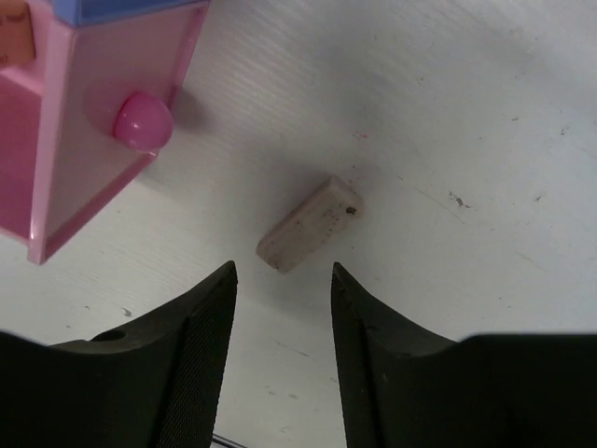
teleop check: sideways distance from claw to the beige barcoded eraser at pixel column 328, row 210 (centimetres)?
right by 1.9cm

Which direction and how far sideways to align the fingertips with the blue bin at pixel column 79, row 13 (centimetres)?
left by 3.4cm

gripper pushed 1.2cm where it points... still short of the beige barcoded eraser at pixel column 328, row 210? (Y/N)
Y

